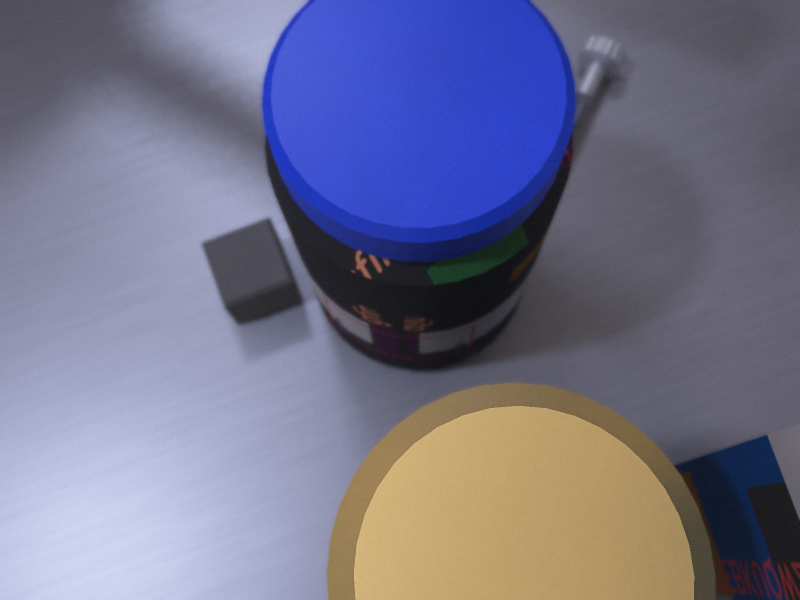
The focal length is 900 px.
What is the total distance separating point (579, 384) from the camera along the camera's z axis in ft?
0.85

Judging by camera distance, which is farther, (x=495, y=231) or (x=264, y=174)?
(x=264, y=174)

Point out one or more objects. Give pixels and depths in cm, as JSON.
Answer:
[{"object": "jar", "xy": [419, 165], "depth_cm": 15.8}]

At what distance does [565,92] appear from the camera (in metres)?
0.16

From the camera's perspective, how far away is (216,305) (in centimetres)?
26.9

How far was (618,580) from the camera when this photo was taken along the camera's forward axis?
0.12 meters

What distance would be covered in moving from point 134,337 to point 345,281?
108mm

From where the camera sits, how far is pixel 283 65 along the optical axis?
0.16 metres

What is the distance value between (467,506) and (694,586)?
0.03 metres

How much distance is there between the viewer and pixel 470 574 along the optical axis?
0.12 metres

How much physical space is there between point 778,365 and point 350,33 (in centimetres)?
16.7

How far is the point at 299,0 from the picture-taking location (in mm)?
296

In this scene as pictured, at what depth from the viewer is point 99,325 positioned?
0.27 m

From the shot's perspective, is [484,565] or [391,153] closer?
[484,565]

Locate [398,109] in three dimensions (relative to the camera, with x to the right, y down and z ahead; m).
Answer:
(0.000, -0.034, 0.161)

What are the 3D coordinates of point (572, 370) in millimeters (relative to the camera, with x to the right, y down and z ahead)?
(50, 21, 261)

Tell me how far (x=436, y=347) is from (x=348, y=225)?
0.08 meters
